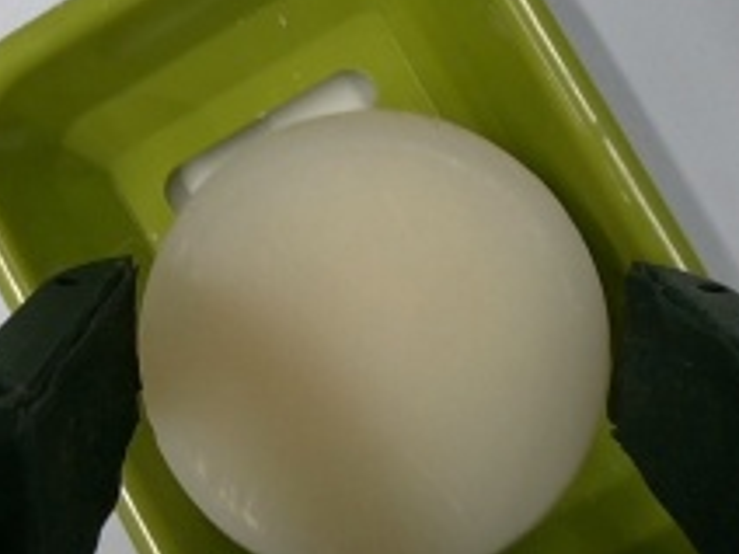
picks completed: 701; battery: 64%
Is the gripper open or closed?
The gripper is open wide, with its fingers on either side of the round object.
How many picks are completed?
701 picks
How far does the spot at pixel column 266, row 374 lie from the point of view of this shot in cm? No need to be exact. Say it as you would aloud.
Ten centimetres
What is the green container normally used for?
Holding or carrying small items
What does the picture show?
A smooth, round, off-white object sits between two dark gripper fingers, over a lime-green rectangular container on a pale surface.
